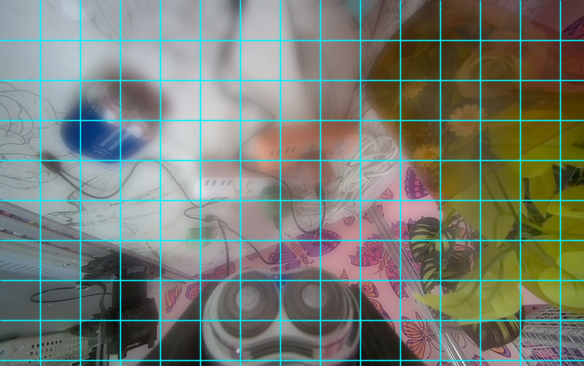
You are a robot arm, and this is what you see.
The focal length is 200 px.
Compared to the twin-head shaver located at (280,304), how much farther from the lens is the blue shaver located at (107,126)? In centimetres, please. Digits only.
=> 10.2
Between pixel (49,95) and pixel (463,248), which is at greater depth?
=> pixel (463,248)
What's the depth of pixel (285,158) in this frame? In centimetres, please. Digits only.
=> 29.3
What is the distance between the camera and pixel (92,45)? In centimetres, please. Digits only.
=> 15.1
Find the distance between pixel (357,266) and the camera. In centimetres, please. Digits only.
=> 76.7
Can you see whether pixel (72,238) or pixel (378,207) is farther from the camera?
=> pixel (378,207)
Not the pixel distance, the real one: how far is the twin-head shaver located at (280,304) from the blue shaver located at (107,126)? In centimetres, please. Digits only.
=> 19.3
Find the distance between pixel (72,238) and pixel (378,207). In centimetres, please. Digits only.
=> 88.5
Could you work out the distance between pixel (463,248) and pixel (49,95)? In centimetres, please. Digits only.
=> 46.5
